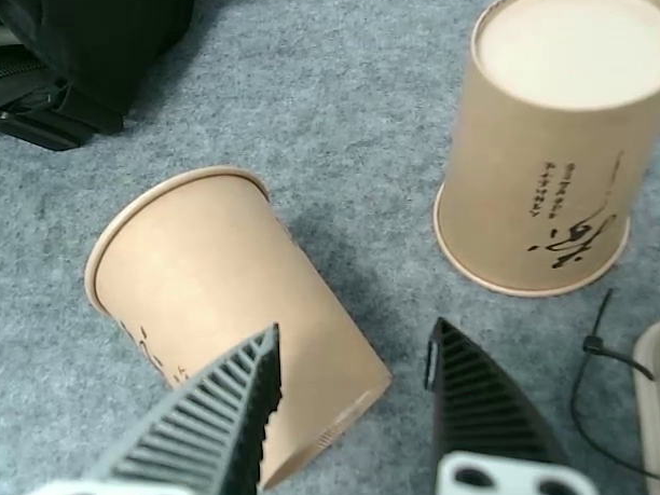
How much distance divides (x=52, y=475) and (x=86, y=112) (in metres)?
0.20

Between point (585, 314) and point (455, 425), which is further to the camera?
point (585, 314)

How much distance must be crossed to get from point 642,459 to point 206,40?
32.0cm

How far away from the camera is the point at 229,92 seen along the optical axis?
0.968 feet

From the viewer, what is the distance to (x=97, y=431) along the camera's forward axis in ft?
0.69

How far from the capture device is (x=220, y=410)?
9.4 centimetres

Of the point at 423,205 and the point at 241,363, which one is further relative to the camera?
the point at 423,205

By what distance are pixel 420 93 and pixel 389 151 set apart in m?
0.04

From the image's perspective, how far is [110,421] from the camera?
0.21 m

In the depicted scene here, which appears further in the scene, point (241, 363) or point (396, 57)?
point (396, 57)

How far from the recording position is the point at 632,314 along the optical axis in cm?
18.9

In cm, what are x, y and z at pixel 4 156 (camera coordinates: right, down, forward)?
(-20.2, -5.6, 30.4)

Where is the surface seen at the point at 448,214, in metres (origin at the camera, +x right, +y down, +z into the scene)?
(0.051, -0.015, 0.212)

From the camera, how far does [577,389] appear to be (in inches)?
7.23

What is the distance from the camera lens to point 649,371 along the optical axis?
0.17m

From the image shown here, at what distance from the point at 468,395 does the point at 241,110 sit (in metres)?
0.23

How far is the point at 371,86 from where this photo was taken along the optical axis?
27.5 centimetres

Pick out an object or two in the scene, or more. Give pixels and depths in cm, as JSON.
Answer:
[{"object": "black bag", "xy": [86, 47], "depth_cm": 28.6}]
